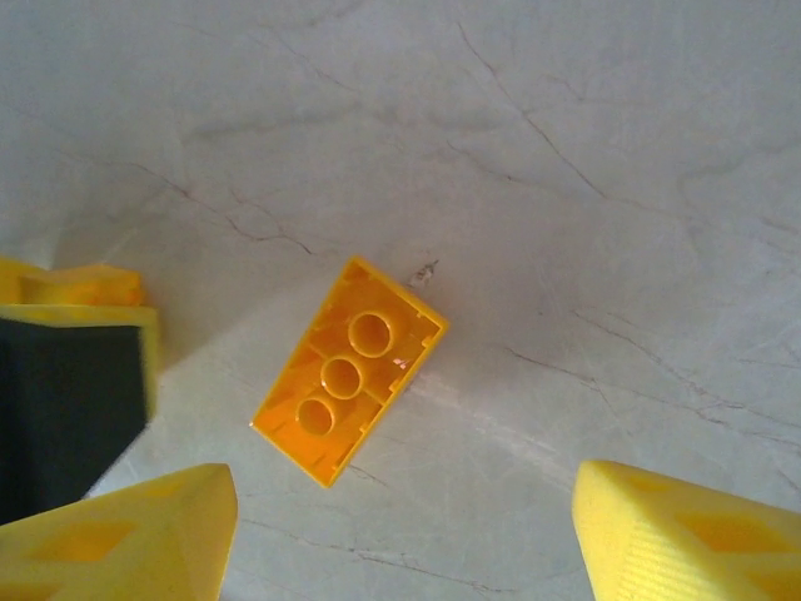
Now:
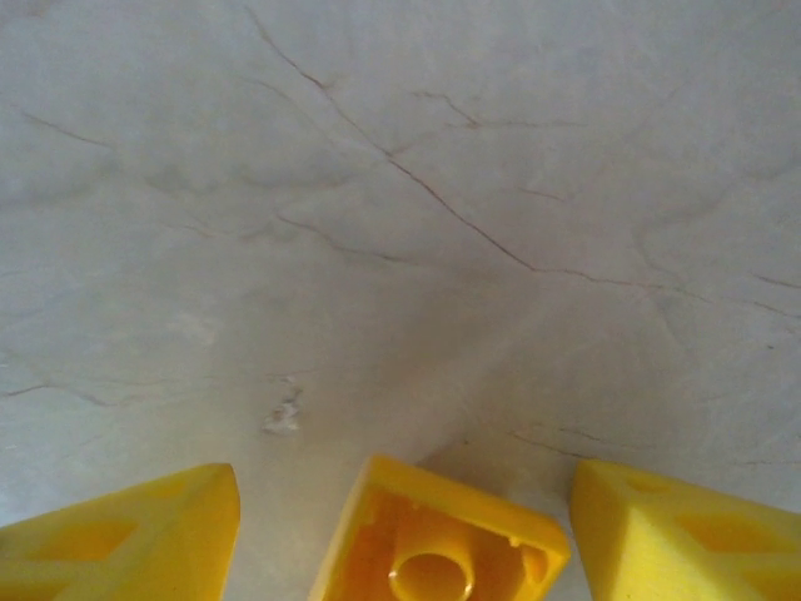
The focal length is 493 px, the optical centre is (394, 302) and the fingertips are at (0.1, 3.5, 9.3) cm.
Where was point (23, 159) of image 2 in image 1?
[308, 95]
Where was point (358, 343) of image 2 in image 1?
[480, 232]
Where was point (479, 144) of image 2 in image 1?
[582, 112]
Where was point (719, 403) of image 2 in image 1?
[726, 310]
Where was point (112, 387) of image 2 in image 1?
[319, 242]
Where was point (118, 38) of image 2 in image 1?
[380, 32]
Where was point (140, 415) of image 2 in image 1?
[332, 263]
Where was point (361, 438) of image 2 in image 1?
[469, 300]
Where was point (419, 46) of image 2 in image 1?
[553, 51]
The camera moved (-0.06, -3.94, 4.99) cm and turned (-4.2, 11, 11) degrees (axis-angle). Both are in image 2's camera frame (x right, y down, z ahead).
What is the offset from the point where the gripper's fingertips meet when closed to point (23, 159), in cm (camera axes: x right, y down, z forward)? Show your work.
Same point in image 1: (308, 95)
Lens distortion: small
Without the rotation = (308, 95) rotated by (4.2, -11, -11) degrees = (155, 68)
Shift in x = 155 − 23 = 132 px
Pixels from centre = 155 − 394 = -239 px
Depth = (focal length × move right − pixels from centre × move ahead) / shift = (493 × (-0.06) − (-239) × 4.99) / 132 = (-29.58 − (-1192.61)) / 132 = 1163.03 / 132 = 8.8 cm
Right of the camera = (x − centre x) × depth / focal length = (23 − 394) × 8.8 / 493 = -6.6 cm
Down from the camera = (y − centre y) × depth / focal length = (159 − 302) × 8.8 / 493 = -2.6 cm
From the fingertips = (right, down, depth) − fingertips = (-6.6, -2.6, 8.8) − (0.1, 3.5, 9.3) = (-6.7, -6.1, -0.5) cm
Between the fingers? no
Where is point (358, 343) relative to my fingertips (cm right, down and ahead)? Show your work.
Same point in image 1: (480, 232)
Lens distortion: small
Without the rotation = (480, 232) rotated by (4.2, -11, -11) degrees = (367, 190)
Shift in y = 190 − 343 = -153 px
Pixels from centre = 190 − 302 = -112 px
Depth = (focal length × move down − pixels from centre × move ahead) / shift = (493 × (-3.94) − (-112) × 4.99) / (-153) = (-1942.42 − (-558.88)) / (-153) = -1383.54 / (-153) = 9.0 cm
Right of the camera = (x − centre x) × depth / focal length = (358 − 394) × 9.0 / 493 = -0.7 cm
Down from the camera = (y − centre y) × depth / focal length = (343 − 302) × 9.0 / 493 = 0.7 cm
From the fingertips = (right, down, depth) − fingertips = (-0.7, 0.7, 9.0) − (0.1, 3.5, 9.3) = (-0.8, -2.8, -0.3) cm
Between the fingers? no
